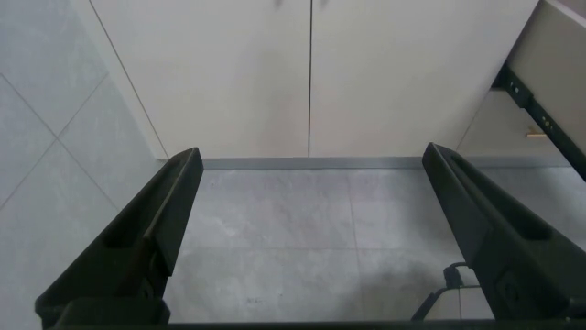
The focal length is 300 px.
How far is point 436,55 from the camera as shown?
0.627m

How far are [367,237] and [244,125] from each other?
47.3 centimetres

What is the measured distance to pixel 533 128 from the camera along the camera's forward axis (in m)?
0.782

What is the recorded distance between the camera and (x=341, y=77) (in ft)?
2.195

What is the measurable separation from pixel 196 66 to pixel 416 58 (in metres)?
0.479

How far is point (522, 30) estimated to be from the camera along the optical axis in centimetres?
61.8

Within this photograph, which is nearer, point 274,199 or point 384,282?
point 384,282

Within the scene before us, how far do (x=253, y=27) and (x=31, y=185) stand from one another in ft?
1.560

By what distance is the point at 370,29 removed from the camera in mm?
584

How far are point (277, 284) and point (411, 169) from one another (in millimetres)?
585

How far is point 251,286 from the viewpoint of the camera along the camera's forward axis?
769mm

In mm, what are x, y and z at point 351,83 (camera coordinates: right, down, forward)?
(134, -191, 682)

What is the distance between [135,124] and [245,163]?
356mm

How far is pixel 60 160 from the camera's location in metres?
0.529

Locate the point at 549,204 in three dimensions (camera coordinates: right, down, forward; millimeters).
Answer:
(797, 120, 903)

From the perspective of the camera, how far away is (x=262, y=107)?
2.431ft

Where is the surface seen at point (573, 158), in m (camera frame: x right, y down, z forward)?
(0.492, -0.014, 0.510)

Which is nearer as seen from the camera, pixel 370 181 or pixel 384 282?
pixel 384 282

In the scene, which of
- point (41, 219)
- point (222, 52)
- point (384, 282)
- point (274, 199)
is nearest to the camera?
point (41, 219)

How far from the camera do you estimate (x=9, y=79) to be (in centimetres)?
43.2

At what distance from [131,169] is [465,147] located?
92.2cm

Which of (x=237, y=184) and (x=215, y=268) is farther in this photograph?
(x=237, y=184)

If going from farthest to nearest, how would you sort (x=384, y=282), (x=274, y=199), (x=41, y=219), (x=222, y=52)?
(x=274, y=199)
(x=384, y=282)
(x=222, y=52)
(x=41, y=219)
